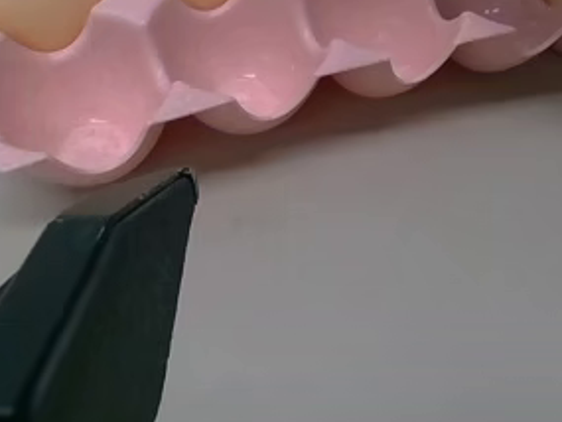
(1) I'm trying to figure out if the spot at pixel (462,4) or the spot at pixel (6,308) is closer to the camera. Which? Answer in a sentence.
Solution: Between the spot at pixel (462,4) and the spot at pixel (6,308), the lens is nearest to the spot at pixel (6,308).
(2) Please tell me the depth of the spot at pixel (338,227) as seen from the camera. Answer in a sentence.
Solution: The camera sees the spot at pixel (338,227) at a depth of 22.2 cm.
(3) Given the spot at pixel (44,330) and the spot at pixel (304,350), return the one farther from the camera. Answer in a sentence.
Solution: Of the spot at pixel (44,330) and the spot at pixel (304,350), the one with the larger depth is the spot at pixel (304,350).
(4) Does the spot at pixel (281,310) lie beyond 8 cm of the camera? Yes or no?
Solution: Yes
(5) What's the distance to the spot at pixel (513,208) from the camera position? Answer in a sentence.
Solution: The depth at the spot at pixel (513,208) is 22.9 cm.
